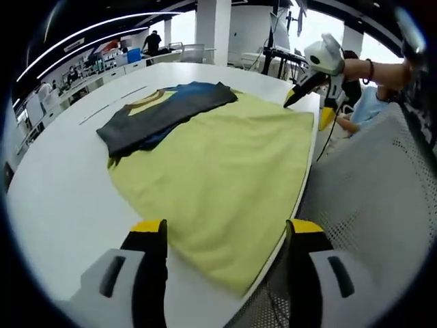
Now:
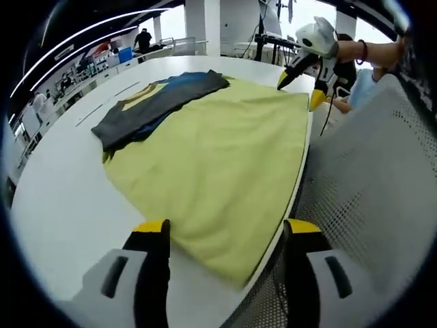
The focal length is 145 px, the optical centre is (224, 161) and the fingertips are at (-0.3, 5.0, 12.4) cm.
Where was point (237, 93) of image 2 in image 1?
[245, 108]
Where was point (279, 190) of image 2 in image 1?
[280, 208]
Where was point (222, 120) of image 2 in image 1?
[229, 137]
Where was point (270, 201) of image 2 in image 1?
[272, 218]
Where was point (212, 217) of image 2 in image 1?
[216, 232]
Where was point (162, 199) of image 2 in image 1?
[168, 210]
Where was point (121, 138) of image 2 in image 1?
[127, 145]
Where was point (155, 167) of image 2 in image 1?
[162, 179]
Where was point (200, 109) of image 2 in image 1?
[208, 123]
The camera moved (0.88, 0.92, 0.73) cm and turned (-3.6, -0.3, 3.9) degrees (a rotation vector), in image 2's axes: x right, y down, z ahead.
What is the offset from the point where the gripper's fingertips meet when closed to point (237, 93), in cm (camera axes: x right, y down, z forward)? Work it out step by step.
Match in image 1: (245, 108)
Lens distortion: small
Without the rotation = (245, 108) rotated by (3.6, 0.3, -3.9) degrees = (242, 96)
Disparity in x = 242 - 237 = 5 px, too small to triangulate
Depth ~ 28.8 cm
Right of the camera ~ 2.8 cm
Down from the camera ~ -14.8 cm
From the fingertips = (right, down, depth) - fingertips = (2.8, -14.8, 28.8) - (-0.3, 5.0, 12.4) = (3.1, -19.8, 16.4) cm
Between the fingers? no
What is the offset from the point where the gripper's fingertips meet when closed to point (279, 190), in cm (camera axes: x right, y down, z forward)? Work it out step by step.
Match in image 1: (280, 208)
Lens distortion: small
Without the rotation = (280, 208) rotated by (3.6, 0.3, -3.9) degrees = (283, 194)
Disparity in x = 283 - 279 = 4 px, too small to triangulate
Depth ~ 14.1 cm
Right of the camera ~ 5.7 cm
Down from the camera ~ 3.0 cm
From the fingertips = (right, down, depth) - fingertips = (5.7, 3.0, 14.1) - (-0.3, 5.0, 12.4) = (6.0, -2.0, 1.7) cm
Between the fingers? no
